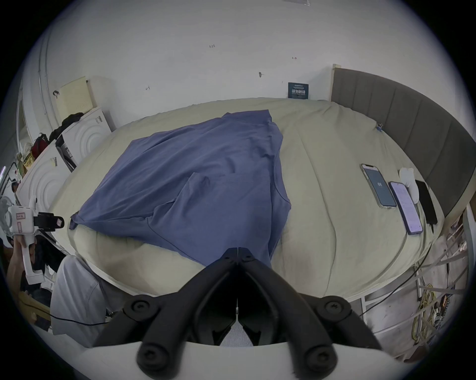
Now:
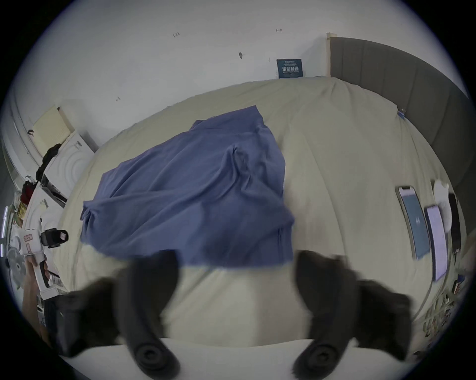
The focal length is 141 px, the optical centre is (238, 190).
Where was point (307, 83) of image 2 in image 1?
[309, 103]
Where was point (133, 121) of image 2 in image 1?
[158, 110]
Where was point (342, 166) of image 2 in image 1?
[319, 149]
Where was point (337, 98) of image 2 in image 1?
[330, 115]
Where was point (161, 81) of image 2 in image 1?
[191, 81]
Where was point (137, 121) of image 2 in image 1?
[161, 111]
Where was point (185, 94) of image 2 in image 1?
[208, 97]
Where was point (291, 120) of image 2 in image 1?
[289, 123]
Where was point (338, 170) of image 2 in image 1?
[315, 150]
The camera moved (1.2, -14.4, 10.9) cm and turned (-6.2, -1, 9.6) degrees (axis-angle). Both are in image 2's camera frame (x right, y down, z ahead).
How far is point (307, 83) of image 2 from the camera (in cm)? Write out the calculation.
In image 1: (309, 103)
Lens distortion: too large to triangulate
Depth by eye: about 49.6 cm
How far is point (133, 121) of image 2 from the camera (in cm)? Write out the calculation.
In image 1: (158, 110)
Lens distortion: too large to triangulate
Depth by eye: about 82.8 cm
